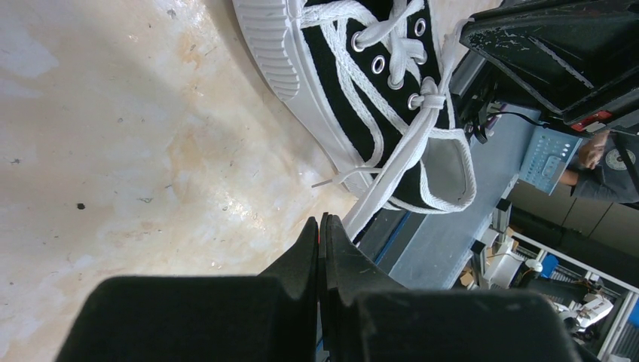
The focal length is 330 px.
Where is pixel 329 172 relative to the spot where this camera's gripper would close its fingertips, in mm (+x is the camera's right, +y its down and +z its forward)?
(3, -26, 105)

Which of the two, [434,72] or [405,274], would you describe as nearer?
[434,72]

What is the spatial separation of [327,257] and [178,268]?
126 mm

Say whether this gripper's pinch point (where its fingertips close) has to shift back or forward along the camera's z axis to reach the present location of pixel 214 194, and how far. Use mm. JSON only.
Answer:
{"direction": "forward", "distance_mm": 34}

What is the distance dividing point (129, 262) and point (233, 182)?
66mm

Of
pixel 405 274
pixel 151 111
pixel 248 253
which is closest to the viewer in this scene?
pixel 151 111

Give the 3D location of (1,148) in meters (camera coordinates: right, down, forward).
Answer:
(-0.111, -0.011, 0.110)

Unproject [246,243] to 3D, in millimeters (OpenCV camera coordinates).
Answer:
(-53, 42, 219)

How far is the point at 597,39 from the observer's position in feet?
0.566

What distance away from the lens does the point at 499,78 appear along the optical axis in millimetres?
391

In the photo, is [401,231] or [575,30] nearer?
[575,30]

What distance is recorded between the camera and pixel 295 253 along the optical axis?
3.89 inches

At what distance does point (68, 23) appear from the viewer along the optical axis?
11.0 centimetres

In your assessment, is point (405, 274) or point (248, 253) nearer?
point (248, 253)

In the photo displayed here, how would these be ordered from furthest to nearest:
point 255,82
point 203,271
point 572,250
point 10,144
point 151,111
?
point 572,250, point 203,271, point 255,82, point 151,111, point 10,144

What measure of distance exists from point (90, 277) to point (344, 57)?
15.6 centimetres

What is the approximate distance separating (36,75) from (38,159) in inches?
1.20

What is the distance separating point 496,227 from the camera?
2.847ft

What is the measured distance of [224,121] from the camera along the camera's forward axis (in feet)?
0.555

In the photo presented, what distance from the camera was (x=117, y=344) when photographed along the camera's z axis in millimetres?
30

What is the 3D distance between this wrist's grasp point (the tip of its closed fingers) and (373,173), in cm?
7.7

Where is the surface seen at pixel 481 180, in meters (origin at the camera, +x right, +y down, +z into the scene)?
(0.287, -0.001, 0.594)

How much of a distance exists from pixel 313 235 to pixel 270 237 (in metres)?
0.126

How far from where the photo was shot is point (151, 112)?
14.1 centimetres

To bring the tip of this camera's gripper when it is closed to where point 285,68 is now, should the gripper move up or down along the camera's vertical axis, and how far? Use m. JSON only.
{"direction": "up", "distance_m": 0.073}

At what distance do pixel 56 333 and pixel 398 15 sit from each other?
8.57 inches

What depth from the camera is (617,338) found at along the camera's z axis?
2693 millimetres
